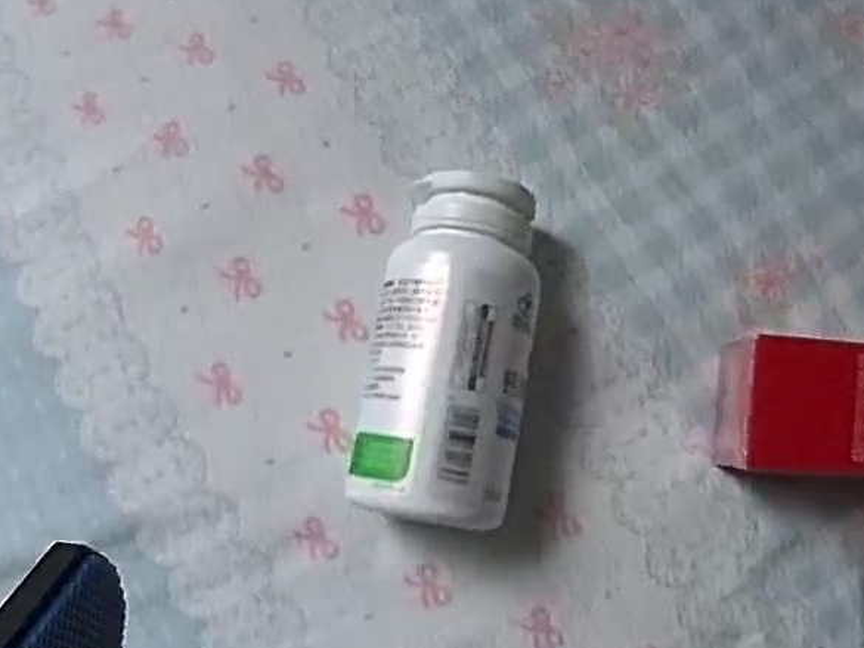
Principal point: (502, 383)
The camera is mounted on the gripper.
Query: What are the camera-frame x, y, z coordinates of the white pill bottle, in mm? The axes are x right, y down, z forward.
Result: (-20, 36, 250)
